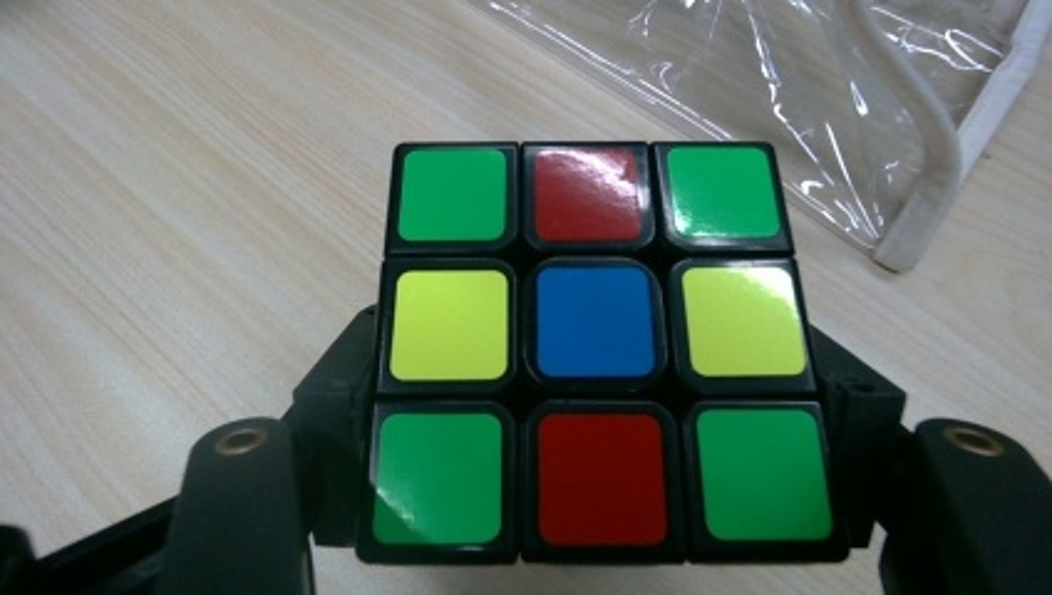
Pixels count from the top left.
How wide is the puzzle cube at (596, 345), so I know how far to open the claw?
5.3 cm.

